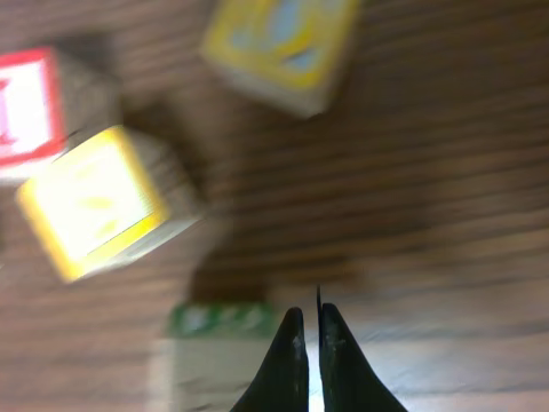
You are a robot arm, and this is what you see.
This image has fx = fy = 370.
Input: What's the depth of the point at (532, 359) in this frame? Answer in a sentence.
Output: The z-distance from the camera to the point at (532, 359) is 4.4 inches.
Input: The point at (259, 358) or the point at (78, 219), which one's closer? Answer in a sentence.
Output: Looking at the point at (78, 219) and the point at (259, 358), what sits nearer the lens is the point at (78, 219).
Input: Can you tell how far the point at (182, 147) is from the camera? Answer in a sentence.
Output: The picture puts the point at (182, 147) at a depth of 5.1 inches.
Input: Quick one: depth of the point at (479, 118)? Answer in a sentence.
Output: In camera coordinates, the point at (479, 118) has a depth of 4.5 inches.
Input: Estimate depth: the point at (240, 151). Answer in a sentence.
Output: From the lens, the point at (240, 151) is about 5.0 inches away.
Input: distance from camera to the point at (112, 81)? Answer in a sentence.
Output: The point at (112, 81) sits 5.3 inches from the camera.
